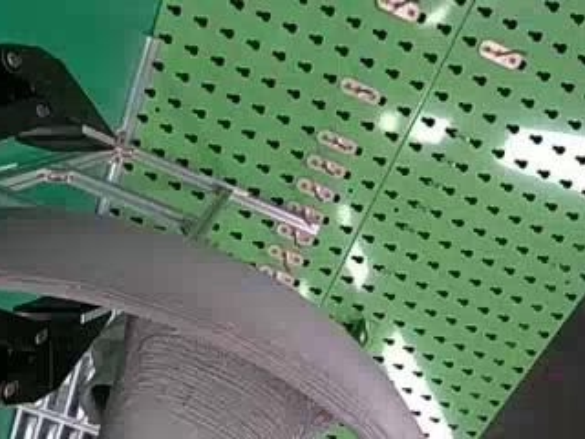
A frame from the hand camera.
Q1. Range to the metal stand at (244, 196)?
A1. 30.2 in.

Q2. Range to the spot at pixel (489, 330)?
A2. 34.3 in.

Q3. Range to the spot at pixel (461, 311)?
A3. 33.9 in.

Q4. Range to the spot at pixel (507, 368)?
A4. 35.5 in.

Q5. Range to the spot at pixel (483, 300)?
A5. 33.6 in.

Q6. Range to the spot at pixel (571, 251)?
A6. 32.3 in.

